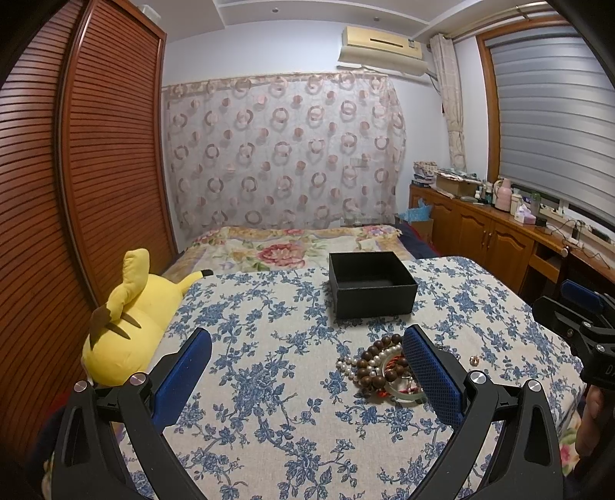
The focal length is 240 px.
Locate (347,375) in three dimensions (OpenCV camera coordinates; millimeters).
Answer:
(49, 139, 263)

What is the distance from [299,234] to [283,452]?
1390 mm

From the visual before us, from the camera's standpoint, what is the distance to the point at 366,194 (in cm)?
220.8

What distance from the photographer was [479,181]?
4.948ft

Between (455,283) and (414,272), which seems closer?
(455,283)

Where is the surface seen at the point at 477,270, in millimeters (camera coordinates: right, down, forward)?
(418, 23, 471)

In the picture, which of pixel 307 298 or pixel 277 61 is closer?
pixel 307 298

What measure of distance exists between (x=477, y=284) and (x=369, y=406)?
37.8 cm

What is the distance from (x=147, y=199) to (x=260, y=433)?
46.91 inches

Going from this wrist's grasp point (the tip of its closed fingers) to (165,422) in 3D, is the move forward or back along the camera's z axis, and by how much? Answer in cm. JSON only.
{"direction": "back", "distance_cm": 7.5}

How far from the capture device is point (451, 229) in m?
1.652

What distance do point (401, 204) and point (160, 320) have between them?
2.362 m

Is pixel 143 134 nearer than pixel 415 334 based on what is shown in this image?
No

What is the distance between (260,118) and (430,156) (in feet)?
5.807

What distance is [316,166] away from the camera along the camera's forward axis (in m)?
2.076

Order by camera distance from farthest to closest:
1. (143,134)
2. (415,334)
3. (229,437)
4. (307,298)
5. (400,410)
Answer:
(143,134), (307,298), (400,410), (229,437), (415,334)

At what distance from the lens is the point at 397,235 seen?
1446 mm

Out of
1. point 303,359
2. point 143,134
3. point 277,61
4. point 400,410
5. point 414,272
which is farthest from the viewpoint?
point 277,61

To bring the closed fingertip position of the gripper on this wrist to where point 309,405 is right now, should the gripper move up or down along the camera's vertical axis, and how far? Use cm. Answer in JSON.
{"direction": "down", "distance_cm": 12.3}

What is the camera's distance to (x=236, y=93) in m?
1.691

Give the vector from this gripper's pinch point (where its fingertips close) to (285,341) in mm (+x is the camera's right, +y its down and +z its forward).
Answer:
(-30, 78, 190)

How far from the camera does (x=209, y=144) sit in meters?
1.857

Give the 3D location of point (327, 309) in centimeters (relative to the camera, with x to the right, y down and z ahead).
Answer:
(3.3, 7.9, 38.4)

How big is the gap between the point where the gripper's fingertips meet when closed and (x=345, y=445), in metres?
0.158

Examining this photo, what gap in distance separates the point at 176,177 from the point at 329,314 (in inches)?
87.38

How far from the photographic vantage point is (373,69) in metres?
1.689

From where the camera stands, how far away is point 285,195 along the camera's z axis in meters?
2.163
